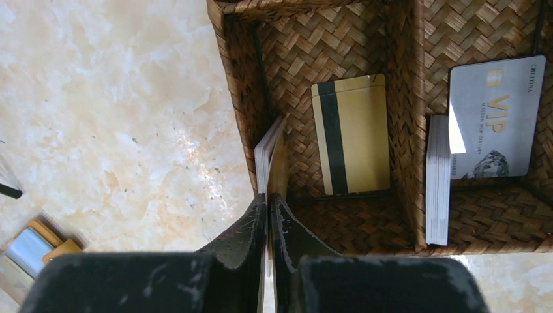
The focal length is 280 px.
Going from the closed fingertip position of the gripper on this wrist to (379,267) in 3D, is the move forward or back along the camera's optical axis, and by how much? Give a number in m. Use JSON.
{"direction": "back", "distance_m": 0.116}

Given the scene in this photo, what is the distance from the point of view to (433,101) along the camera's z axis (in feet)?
0.67

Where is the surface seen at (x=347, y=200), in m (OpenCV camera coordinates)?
(0.059, 0.035, 0.235)

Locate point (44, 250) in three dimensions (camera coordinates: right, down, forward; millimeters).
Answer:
(-276, 110, 331)

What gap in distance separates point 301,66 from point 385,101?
6.7 centimetres

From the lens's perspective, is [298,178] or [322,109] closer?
[322,109]

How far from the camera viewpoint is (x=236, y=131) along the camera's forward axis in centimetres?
24.4

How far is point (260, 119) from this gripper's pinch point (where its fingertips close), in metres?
0.06

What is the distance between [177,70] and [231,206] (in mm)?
132

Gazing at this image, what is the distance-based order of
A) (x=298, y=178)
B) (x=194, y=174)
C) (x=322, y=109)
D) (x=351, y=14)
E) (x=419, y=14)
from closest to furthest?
(x=419, y=14)
(x=351, y=14)
(x=322, y=109)
(x=298, y=178)
(x=194, y=174)

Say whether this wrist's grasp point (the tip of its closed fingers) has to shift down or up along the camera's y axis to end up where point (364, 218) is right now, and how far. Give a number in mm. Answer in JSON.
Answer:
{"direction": "down", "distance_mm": 24}

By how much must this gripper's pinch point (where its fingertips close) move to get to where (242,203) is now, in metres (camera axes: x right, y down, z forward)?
(-0.028, 0.023, 0.122)

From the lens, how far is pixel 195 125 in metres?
0.25

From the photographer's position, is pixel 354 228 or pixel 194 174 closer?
pixel 354 228

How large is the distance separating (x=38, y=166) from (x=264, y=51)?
10.86 inches

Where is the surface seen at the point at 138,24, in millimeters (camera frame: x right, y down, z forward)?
(-111, -107, 224)

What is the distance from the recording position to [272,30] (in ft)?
0.67

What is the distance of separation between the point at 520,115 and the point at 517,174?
1.81 inches

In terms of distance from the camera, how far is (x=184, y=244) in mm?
304

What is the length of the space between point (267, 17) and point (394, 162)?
136 mm

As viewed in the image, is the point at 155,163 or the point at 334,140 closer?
the point at 334,140

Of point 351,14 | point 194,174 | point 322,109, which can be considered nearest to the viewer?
point 351,14

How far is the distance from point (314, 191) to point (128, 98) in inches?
7.25

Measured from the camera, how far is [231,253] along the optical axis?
7.3 centimetres

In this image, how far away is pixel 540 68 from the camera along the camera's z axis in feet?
0.60

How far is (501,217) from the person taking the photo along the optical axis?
0.578 ft

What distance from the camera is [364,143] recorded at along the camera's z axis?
0.22 metres
